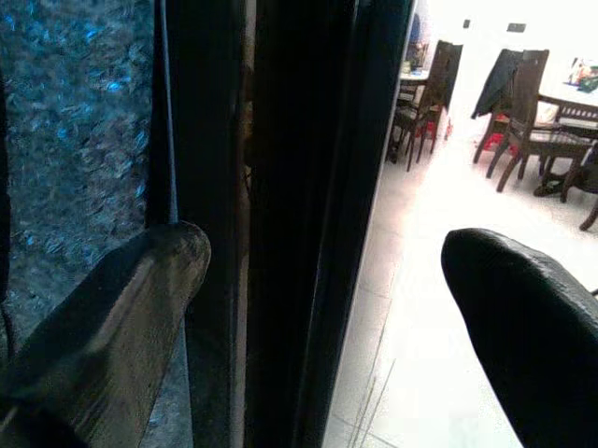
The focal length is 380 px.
Of the spot at pixel column 105, row 94 and the spot at pixel column 183, row 242, the one with the larger depth is the spot at pixel column 105, row 94.
The z-distance from the camera to the spot at pixel column 100, row 236 is 0.124 m.
Compared with the spot at pixel column 163, row 40, the spot at pixel column 382, row 147 is farther from the lens by 0.028 m.
Seen from the camera, the spot at pixel column 80, row 191 lies at a depth of 0.117 m.
Looking through the camera, the spot at pixel column 61, row 245 is about 0.126 m away.
